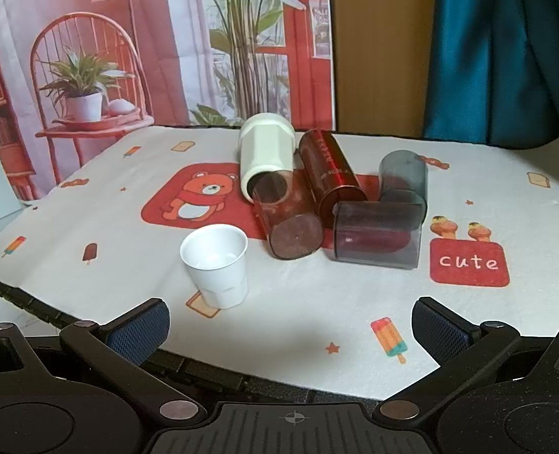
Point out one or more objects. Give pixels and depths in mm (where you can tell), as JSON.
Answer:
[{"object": "clear brown-tinted cup", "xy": [290, 220]}, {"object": "red cylindrical can", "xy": [330, 175], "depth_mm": 442}, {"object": "clear purple-tinted cup", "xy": [378, 232]}, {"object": "cream-white faceted cup", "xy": [265, 153], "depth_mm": 468}, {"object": "white tablecloth", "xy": [309, 314], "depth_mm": 345}, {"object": "grey translucent cup", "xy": [404, 175], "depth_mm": 426}]

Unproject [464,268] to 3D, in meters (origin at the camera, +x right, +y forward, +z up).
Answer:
(0.197, 0.364, -0.046)

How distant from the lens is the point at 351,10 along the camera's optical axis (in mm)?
664

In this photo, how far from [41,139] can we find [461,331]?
130.4 centimetres

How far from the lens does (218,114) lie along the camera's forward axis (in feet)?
3.017

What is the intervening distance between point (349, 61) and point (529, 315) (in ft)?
2.094

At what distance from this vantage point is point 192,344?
0.328 metres

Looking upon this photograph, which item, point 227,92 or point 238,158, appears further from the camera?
point 227,92

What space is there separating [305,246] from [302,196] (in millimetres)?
61

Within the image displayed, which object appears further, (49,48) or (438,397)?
(49,48)

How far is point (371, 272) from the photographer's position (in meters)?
0.379

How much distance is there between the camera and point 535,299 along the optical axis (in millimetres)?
312

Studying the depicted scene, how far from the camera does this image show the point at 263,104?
2.881 ft

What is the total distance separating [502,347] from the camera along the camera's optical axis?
0.235 feet

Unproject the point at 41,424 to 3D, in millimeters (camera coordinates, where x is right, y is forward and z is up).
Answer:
(-40, 47, -33)

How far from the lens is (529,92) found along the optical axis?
0.476 meters

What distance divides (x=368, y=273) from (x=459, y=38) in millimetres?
404

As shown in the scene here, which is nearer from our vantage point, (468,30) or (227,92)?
(468,30)
